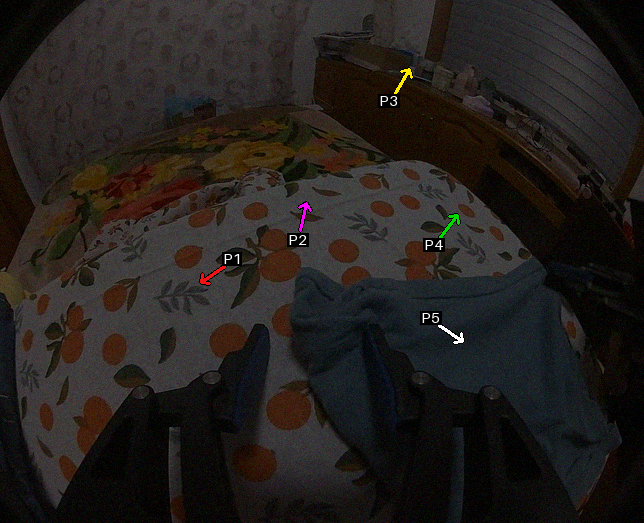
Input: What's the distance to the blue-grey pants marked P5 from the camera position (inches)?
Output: 5 inches.
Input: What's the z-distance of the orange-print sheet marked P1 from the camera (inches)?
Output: 6 inches.
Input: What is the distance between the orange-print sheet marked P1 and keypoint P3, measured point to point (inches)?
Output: 67 inches.
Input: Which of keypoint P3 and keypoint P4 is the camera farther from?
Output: Keypoint P3.
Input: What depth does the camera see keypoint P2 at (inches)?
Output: 7 inches.
